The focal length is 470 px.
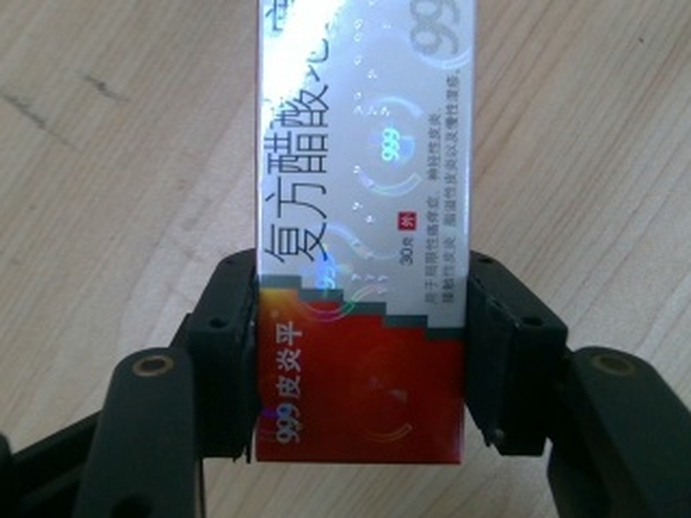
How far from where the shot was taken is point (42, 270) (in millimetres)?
142

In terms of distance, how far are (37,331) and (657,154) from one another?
19.8cm

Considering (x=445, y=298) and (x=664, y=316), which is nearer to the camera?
(x=445, y=298)

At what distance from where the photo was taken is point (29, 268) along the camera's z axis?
5.58 inches

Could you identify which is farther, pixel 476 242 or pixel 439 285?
pixel 476 242

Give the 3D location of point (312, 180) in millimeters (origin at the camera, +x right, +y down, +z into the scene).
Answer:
(-6, -14, 83)

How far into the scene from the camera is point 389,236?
8.5 cm

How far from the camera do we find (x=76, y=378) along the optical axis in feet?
0.473

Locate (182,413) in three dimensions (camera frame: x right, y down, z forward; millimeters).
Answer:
(-20, 19, 57)

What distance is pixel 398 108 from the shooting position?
0.084 meters

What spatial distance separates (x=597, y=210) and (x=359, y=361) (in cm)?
9.9

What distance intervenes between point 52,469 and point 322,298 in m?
0.048

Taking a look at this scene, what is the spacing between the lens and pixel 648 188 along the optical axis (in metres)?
0.144

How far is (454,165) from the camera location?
0.279 ft

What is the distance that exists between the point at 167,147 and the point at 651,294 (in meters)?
0.153

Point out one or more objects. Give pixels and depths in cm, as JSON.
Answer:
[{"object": "slim silver-and-red cardboard medicine box", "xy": [363, 232], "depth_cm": 8.4}]

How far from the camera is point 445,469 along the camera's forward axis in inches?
5.71
